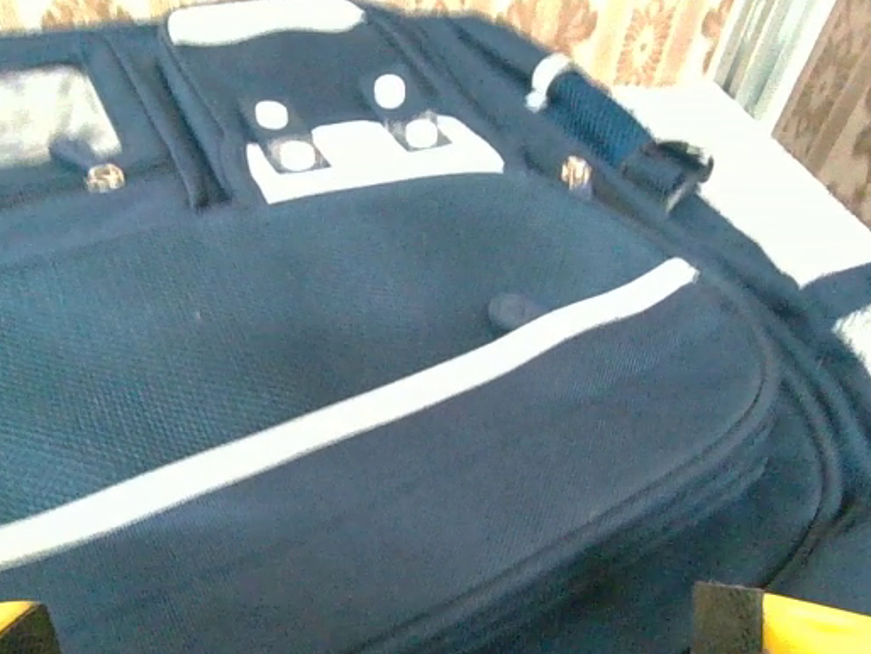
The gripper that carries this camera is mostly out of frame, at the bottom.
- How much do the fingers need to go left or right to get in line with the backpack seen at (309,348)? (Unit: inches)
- left 0.7 in
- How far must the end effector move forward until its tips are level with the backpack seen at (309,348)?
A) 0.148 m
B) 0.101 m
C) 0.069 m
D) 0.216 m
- B) 0.101 m
